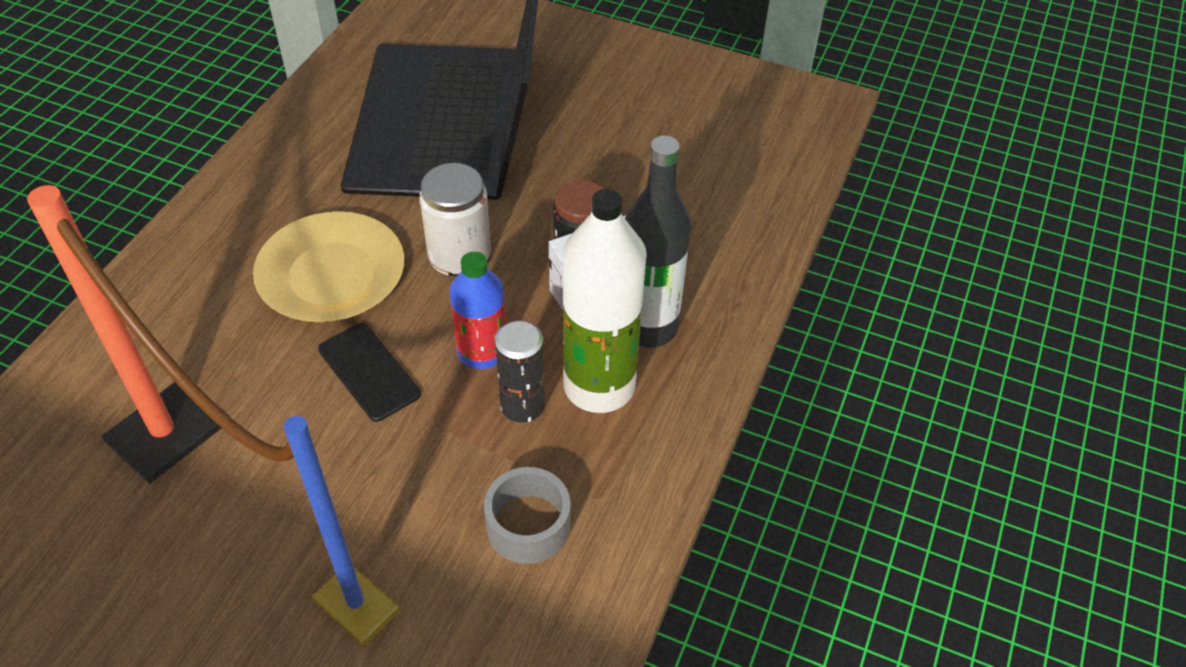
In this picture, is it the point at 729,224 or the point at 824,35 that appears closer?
the point at 729,224

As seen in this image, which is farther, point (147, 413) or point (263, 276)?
point (263, 276)

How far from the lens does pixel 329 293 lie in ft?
4.662

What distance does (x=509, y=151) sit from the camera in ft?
4.809

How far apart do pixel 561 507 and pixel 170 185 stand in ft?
5.869

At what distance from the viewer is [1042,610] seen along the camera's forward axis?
1970 millimetres

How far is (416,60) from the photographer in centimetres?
171.2

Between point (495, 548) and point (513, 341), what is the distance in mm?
227

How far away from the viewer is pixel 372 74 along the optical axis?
5.541ft

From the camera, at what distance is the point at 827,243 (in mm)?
2531

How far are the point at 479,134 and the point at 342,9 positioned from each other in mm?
1661

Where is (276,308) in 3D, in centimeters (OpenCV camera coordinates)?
(-39.7, -3.1, 138.1)

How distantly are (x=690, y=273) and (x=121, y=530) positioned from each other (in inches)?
29.71

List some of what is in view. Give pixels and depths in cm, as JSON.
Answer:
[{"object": "can", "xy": [520, 371], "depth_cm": 122.0}, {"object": "bottle", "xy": [476, 311], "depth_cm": 126.9}]

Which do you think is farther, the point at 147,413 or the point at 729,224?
the point at 729,224

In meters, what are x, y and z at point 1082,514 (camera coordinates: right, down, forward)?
(0.933, 0.345, 2.095)

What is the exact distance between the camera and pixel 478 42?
69.46 inches

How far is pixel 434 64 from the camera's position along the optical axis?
170.6cm
